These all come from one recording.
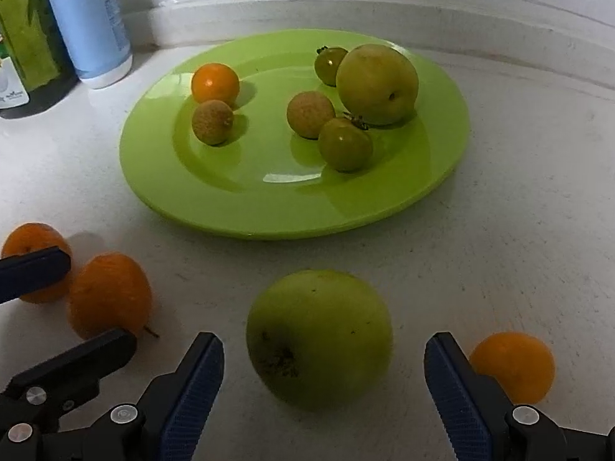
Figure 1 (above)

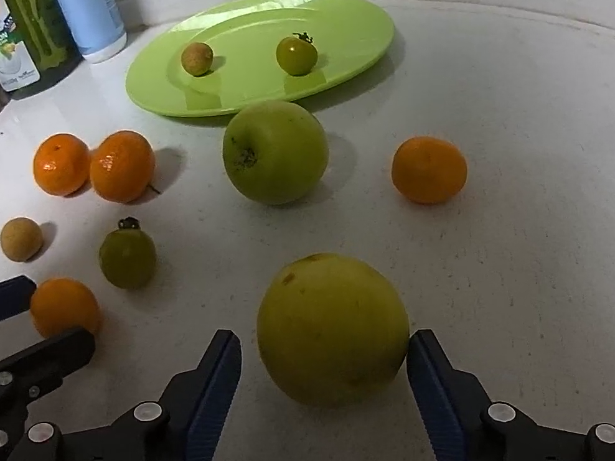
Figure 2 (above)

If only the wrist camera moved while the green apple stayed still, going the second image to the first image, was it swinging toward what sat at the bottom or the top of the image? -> the top
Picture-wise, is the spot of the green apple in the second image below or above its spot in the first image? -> above
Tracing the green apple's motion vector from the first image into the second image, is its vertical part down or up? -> up
